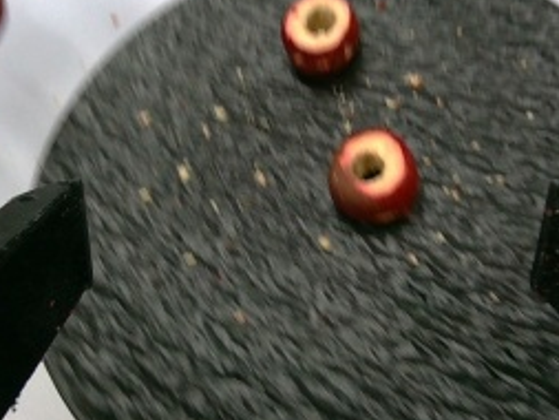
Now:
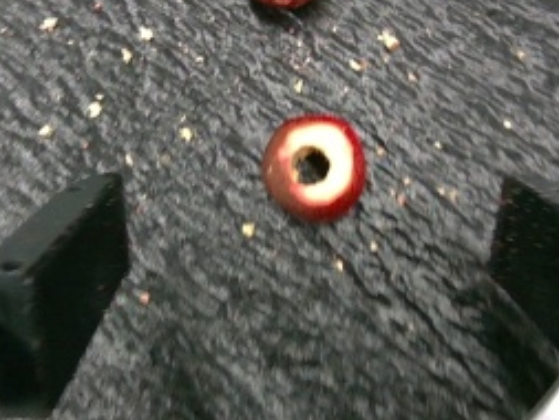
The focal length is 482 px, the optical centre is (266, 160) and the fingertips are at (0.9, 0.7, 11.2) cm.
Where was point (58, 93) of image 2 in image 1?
[155, 171]
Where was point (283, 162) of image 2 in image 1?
[345, 168]
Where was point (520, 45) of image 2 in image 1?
[521, 59]
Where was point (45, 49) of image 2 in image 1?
[141, 142]
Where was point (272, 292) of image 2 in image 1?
[354, 296]
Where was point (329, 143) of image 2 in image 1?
[380, 144]
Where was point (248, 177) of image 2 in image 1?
[317, 203]
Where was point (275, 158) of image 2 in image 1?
[337, 166]
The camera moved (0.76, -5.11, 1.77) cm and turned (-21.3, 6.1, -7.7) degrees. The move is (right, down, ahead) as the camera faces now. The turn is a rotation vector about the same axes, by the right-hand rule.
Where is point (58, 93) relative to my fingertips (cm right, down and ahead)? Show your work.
In image 1: (155, 171)
Lens distortion: small
With the camera's turn undone = (155, 171) rotated by (21.3, -6.1, 7.7) degrees = (101, -39)
Shift in y = -39 - 93 = -132 px
Pixels from centre = -39 - 160 = -199 px
Depth = (focal length · move down - pixels from centre · move ahead) / shift = (482 · (-5.11) - (-199) · 1.77) / (-132) = (-2463.02 - (-352.23)) / (-132) = -2110.79 / (-132) = 16.0 cm
Right of the camera = (x - centre x) · depth / focal length = (58 - 266) · 16.0 / 482 = -6.9 cm
Down from the camera = (y - centre y) · depth / focal length = (93 - 160) · 16.0 / 482 = -2.2 cm
From the fingertips = (right, down, depth) - fingertips = (-6.9, -2.2, 16.0) - (0.9, 0.7, 11.2) = (-7.8, -2.9, 4.8) cm
Would closing now pinch that exact spot? no
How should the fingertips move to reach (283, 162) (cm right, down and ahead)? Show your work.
In image 1: (345, 168)
Lens distortion: small
With the camera's turn undone = (345, 168) rotated by (21.3, -6.1, 7.7) degrees = (307, -9)
Shift in y = -9 - 162 = -171 px
Pixels from centre = -9 - 160 = -169 px
Depth = (focal length · move down - pixels from centre · move ahead) / shift = (482 · (-5.11) - (-169) · 1.77) / (-171) = (-2463.02 - (-299.13)) / (-171) = -2163.89 / (-171) = 12.7 cm
Right of the camera = (x - centre x) · depth / focal length = (283 - 266) · 12.7 / 482 = 0.4 cm
Down from the camera = (y - centre y) · depth / focal length = (162 - 160) · 12.7 / 482 = 0.1 cm
From the fingertips = (right, down, depth) - fingertips = (0.4, 0.1, 12.7) - (0.9, 0.7, 11.2) = (-0.5, -0.6, 1.5) cm
Would closing now pinch that exact spot? maybe
